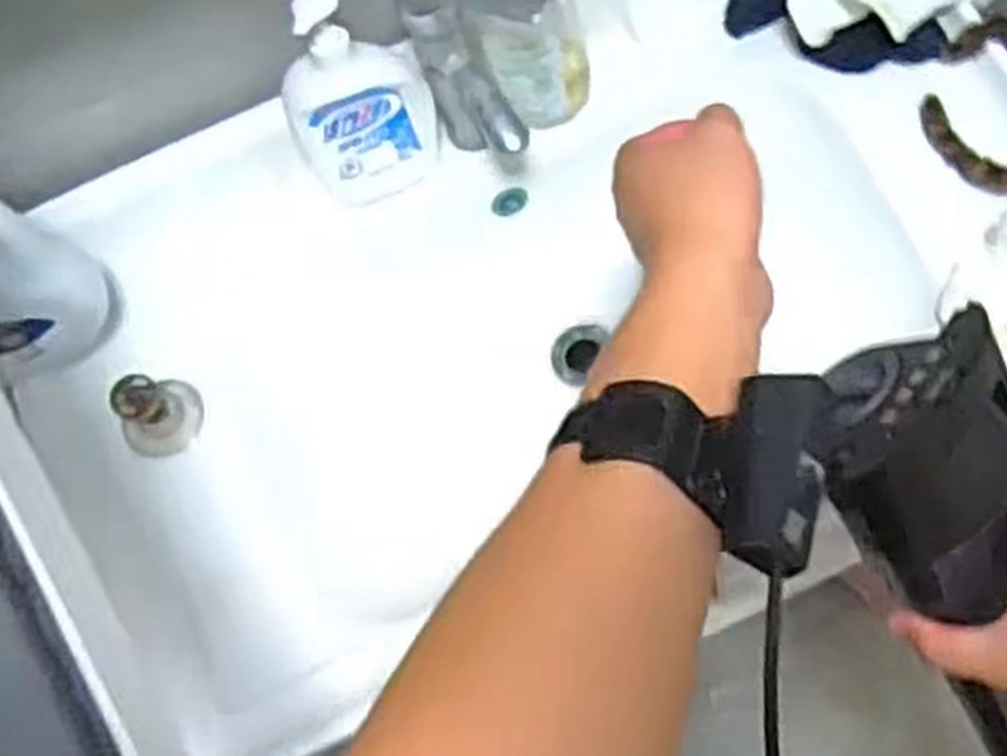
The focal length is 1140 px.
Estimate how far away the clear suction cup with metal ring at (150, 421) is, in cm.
86.2
